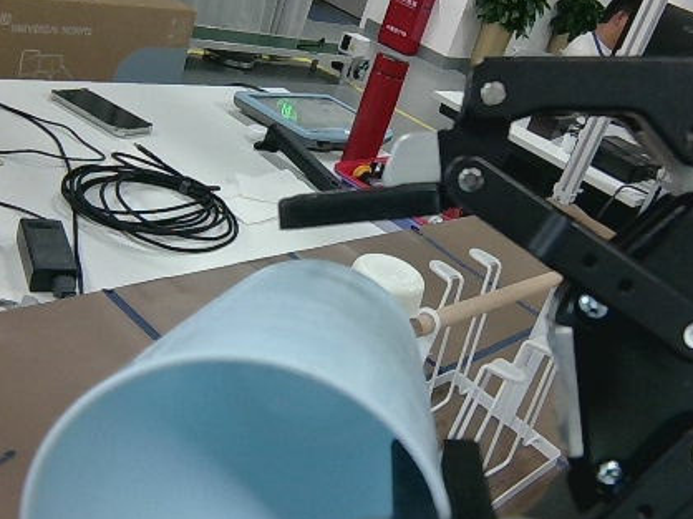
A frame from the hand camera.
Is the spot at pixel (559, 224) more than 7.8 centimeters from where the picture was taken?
yes

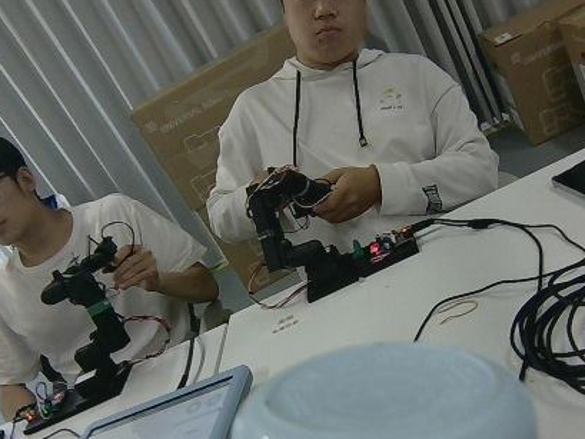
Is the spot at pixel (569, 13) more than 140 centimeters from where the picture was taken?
yes

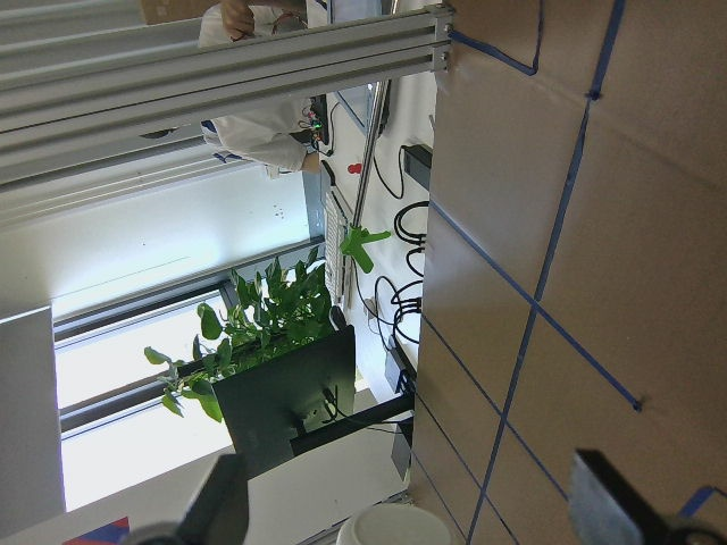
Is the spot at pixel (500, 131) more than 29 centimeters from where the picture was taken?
yes

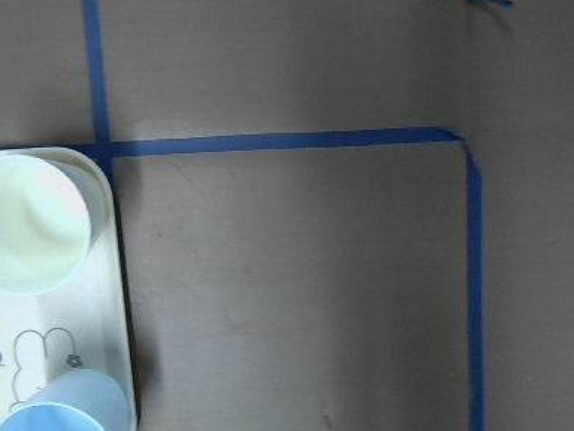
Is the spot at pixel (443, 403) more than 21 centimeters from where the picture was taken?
yes

